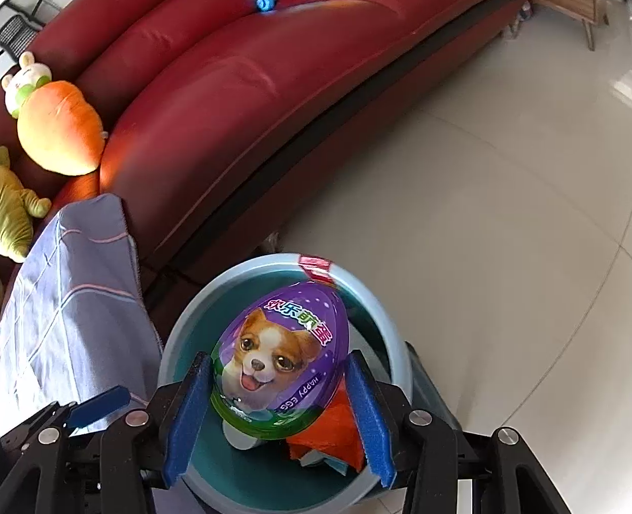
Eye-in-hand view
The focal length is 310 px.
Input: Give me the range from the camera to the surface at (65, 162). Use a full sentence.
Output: Seen from the camera, the surface at (65, 162) lies at a depth of 62.4 cm.
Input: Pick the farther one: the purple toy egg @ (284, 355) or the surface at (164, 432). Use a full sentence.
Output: Measured from the camera, the farther of the purple toy egg @ (284, 355) and the surface at (164, 432) is the purple toy egg @ (284, 355).
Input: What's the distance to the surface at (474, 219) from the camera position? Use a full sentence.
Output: From the viewpoint of this photo, the surface at (474, 219) is 66.5 cm away.
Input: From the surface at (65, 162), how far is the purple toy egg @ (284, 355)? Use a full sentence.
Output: Taking depth into account, the surface at (65, 162) and the purple toy egg @ (284, 355) are 89.9 cm apart.
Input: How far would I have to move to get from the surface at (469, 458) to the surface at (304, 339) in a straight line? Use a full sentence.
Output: The 3D distance between the surface at (469, 458) and the surface at (304, 339) comes to 7.0 cm.
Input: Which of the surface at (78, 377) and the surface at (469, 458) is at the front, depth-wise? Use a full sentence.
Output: Of the surface at (78, 377) and the surface at (469, 458), the camera is closer to the surface at (469, 458).
